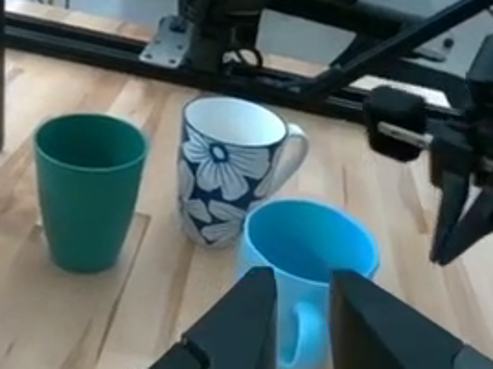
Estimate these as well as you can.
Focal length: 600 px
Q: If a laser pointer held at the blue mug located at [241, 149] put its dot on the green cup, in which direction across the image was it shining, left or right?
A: left
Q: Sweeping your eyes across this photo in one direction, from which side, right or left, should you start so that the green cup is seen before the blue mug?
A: left
